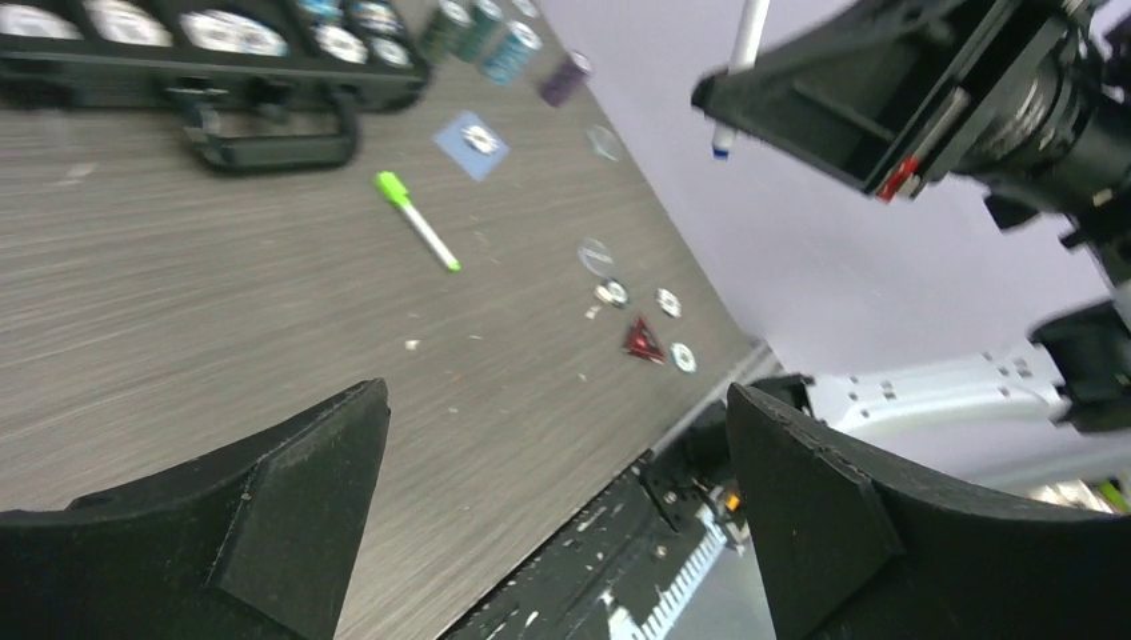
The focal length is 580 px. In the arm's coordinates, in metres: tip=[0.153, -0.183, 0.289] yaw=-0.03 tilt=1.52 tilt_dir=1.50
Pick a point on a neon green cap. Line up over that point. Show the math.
Neon green cap: pixel (390, 187)
Spot straight below the gripper: (252, 579)
Gap right in the image ≈ 0.013 m
Gap up in the image ≈ 0.326 m
Image right, in the arm's axes = (cos(yaw), sin(yaw)) = (cos(-0.03), sin(-0.03)) = (1.000, -0.030)
Image up, in the arm's axes = (-sin(yaw), cos(yaw)) = (0.030, 1.000)
Move = gap right · image right + gap up · image up = 0.013 · (1.000, -0.030) + 0.326 · (0.030, 1.000) = (0.023, 0.326) m
Goal = tip + move = (0.153, -0.183) + (0.023, 0.326) = (0.176, 0.143) m
Length of the move = √(0.023² + 0.326²) = 0.327 m
Lined up before moving (within 0.02 m)? 0.327 ≥ 0.02, so no
